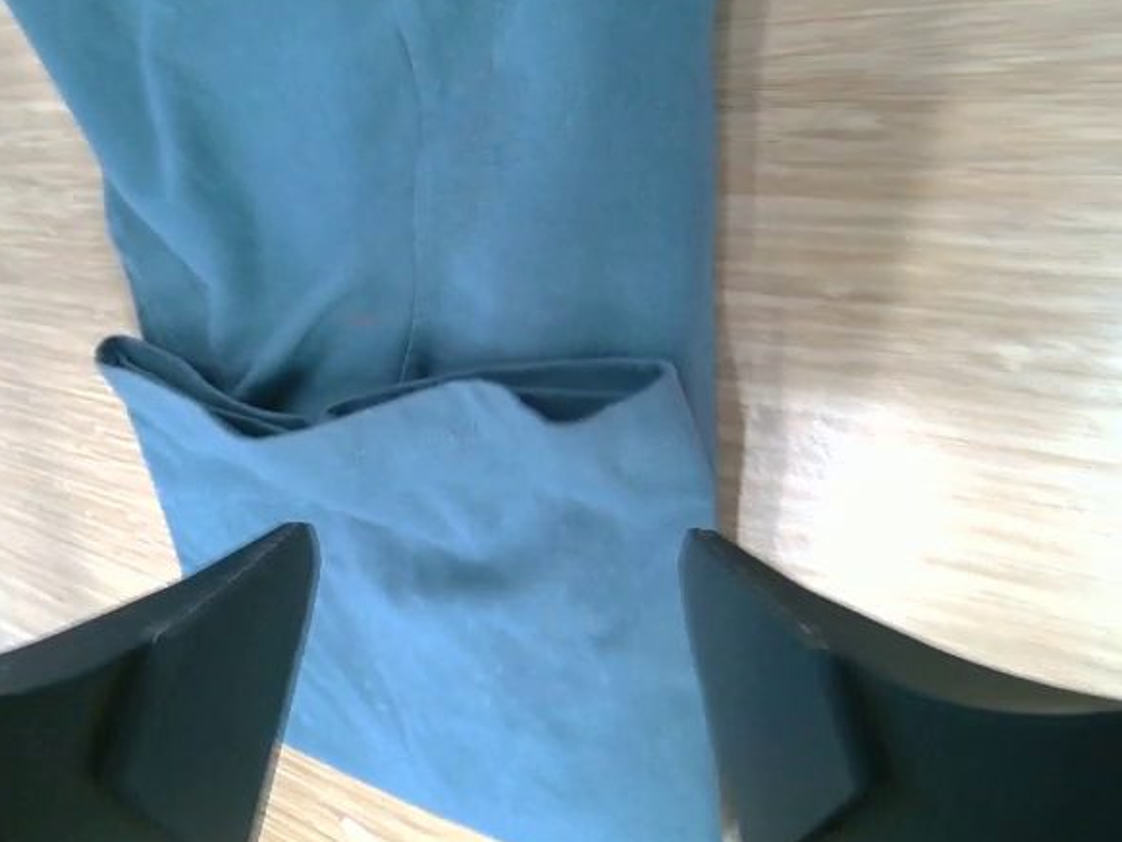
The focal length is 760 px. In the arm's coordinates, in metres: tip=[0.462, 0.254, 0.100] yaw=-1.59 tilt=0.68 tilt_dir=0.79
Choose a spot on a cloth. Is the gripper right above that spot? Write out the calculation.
Cloth: pixel (409, 212)
Spot straight below the gripper: (595, 452)
Error right in the picture ~ -0.069 m
Error up in the picture ~ 0.051 m
Picture right, in the arm's axes = (cos(yaw), sin(yaw)) = (cos(-1.59), sin(-1.59)) = (-0.019, -1.000)
Picture up, in the arm's axes = (-sin(yaw), cos(yaw)) = (1.000, -0.019)
Move = error right * picture right + error up * picture up = -0.069 * (-0.019, -1.000) + 0.051 * (1.000, -0.019) = (0.052, 0.068) m
New position = tip + move = (0.462, 0.254) + (0.052, 0.068) = (0.514, 0.322) m
Distance to move = sqrt(0.052**2 + 0.068**2) = 0.086 m
Lined up (within 0.02 m)? 0.086 >= 0.02, so no
